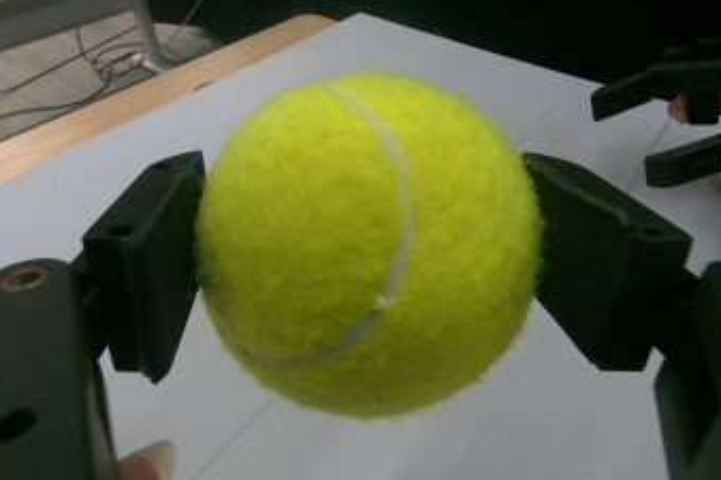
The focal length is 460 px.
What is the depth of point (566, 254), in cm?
9.3
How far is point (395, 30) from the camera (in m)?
0.593
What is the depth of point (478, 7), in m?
1.159
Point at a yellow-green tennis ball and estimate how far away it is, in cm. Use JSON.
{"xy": [370, 222], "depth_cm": 7.7}
